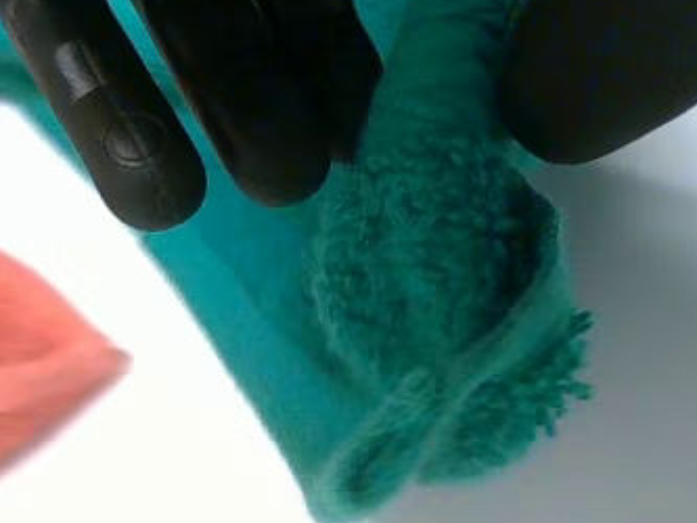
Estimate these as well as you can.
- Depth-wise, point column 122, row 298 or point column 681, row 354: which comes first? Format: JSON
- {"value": "point column 681, row 354"}
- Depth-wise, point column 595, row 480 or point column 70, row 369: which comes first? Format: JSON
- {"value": "point column 595, row 480"}
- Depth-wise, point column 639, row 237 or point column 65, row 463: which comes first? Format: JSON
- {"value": "point column 639, row 237"}
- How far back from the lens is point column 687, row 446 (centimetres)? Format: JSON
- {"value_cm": 20.2}
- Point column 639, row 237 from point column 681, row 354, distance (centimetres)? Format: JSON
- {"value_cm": 3.5}
